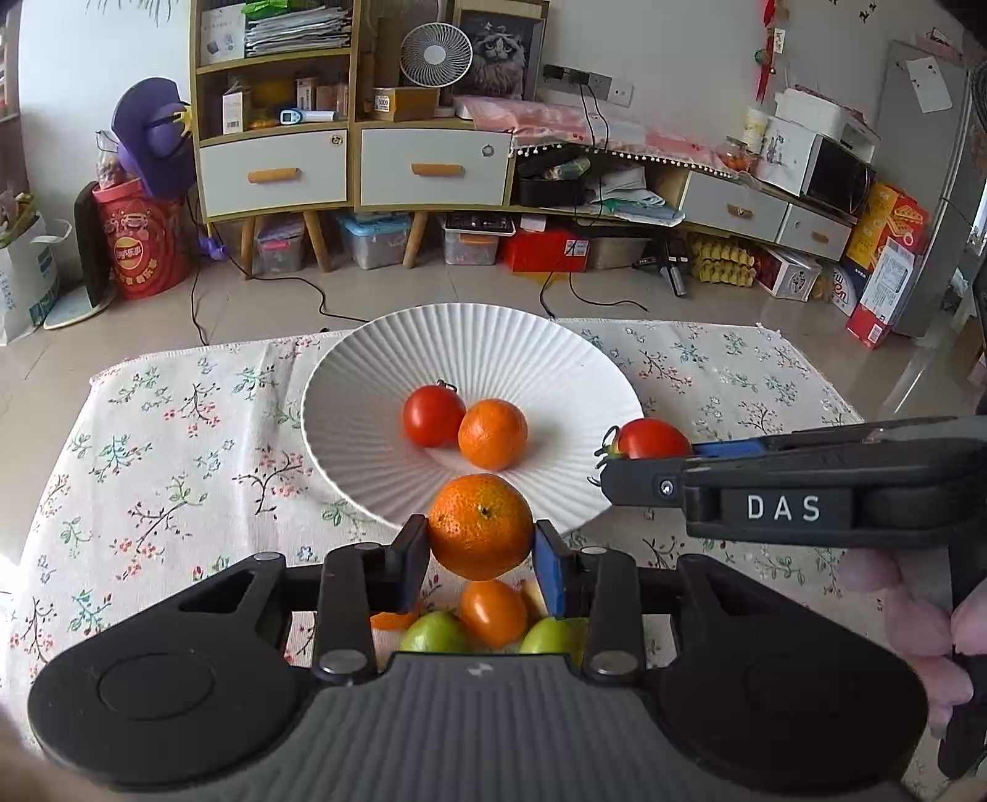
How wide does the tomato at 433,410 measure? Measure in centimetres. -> 3.8 centimetres
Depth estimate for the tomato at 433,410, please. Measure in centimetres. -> 27.2 centimetres
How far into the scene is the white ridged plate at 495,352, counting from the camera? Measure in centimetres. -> 33.7 centimetres
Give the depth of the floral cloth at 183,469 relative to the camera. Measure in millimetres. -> 259 millimetres
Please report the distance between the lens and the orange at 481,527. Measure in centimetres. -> 13.8 centimetres
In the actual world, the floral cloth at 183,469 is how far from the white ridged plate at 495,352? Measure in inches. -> 9.3 inches
